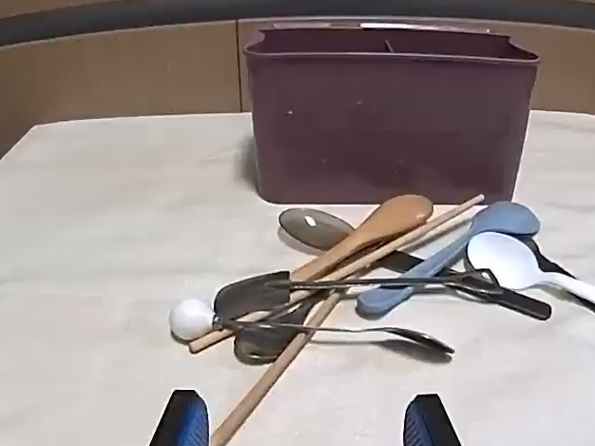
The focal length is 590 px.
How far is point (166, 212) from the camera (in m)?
0.384
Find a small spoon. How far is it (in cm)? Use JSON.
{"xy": [503, 256], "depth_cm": 31.7}
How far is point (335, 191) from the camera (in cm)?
38.6
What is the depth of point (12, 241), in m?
0.358
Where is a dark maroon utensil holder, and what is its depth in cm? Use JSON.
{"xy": [360, 114], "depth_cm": 35.4}
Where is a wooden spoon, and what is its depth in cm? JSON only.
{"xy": [403, 213], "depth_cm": 34.3}
